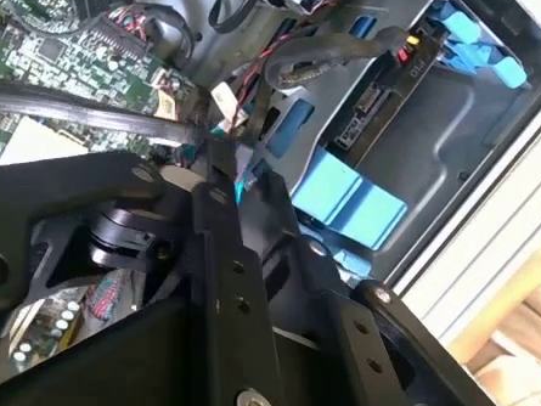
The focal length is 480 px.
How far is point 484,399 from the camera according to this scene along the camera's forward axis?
0.317ft

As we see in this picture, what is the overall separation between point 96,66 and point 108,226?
0.695 ft

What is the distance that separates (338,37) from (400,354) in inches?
3.46

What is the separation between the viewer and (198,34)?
11.90 inches

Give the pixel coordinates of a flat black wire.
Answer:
(55, 108)

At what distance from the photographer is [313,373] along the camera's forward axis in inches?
3.37

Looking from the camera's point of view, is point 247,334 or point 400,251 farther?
point 400,251

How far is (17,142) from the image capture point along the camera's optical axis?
27.4 cm

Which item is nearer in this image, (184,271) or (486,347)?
(184,271)

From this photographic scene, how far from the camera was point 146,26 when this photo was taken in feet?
0.913

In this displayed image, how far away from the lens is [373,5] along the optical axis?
217mm

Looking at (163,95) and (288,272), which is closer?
(288,272)

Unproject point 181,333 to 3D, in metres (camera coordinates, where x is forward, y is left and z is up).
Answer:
(0.079, 0.015, -0.022)

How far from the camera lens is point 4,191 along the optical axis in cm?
7.8

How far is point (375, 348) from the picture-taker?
8.8cm

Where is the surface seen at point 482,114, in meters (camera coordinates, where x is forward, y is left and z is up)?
(0.239, -0.100, 0.042)

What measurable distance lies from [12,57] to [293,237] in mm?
226
